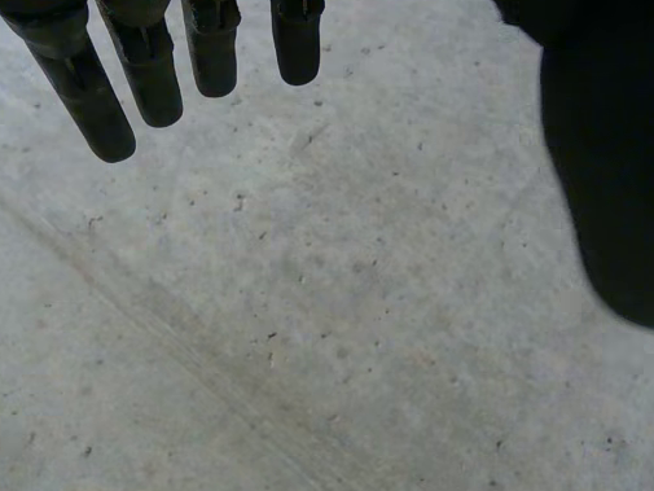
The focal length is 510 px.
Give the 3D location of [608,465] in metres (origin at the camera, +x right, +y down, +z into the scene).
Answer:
(0.288, 0.226, 0.512)

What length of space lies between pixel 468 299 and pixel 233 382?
11.05 inches

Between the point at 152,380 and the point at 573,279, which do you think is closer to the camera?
the point at 152,380

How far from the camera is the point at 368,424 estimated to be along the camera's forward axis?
0.52 m

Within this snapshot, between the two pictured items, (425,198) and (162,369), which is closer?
(162,369)

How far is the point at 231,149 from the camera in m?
0.67

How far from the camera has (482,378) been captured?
0.55m

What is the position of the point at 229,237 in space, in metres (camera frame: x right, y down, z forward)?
(-0.117, -0.009, 0.610)

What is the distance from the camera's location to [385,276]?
59.7 centimetres

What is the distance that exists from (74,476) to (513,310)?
0.50 metres

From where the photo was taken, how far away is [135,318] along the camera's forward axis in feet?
1.83

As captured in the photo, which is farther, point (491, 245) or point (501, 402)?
point (491, 245)

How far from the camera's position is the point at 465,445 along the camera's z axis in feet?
1.69

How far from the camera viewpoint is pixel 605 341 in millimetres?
575

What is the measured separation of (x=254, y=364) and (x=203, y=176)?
0.25 metres

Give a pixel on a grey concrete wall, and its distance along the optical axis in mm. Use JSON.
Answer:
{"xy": [286, 350], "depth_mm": 549}

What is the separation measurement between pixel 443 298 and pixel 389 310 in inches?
2.59

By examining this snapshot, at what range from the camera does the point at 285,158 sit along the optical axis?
667mm
